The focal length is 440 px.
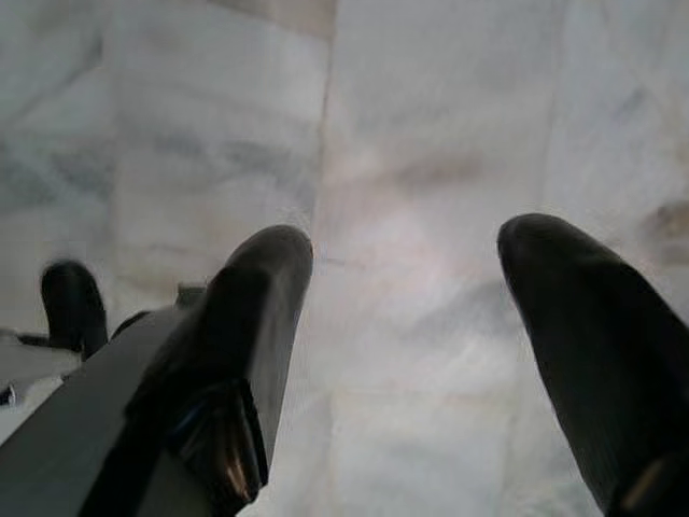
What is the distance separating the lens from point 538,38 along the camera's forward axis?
1.966 feet

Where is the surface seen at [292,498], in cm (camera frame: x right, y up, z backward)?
(-8.1, -37.1, -65.7)

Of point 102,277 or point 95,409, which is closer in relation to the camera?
point 95,409

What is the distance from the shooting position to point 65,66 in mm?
556

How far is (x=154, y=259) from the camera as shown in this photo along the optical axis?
59.1cm

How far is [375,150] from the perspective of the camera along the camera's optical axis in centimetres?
59.6

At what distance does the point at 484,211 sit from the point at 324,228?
228mm

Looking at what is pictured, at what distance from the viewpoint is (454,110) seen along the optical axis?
0.60 m

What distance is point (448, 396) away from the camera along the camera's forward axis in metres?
0.65

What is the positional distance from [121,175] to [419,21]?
448mm

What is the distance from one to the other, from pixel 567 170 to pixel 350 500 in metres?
0.59

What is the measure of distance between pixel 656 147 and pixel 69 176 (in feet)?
2.67

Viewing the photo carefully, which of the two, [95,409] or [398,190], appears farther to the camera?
[398,190]

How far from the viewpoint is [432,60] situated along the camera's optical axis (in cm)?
59.1

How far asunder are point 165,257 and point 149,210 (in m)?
0.07

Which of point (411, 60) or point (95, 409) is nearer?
point (95, 409)

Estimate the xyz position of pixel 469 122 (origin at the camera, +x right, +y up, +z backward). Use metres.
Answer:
(0.172, 0.181, -0.602)

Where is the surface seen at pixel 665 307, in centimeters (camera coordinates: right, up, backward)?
(4.8, -0.8, -6.5)

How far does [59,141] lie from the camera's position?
565 millimetres

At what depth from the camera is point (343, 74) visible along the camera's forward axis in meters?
0.58

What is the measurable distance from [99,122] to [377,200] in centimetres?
38.0
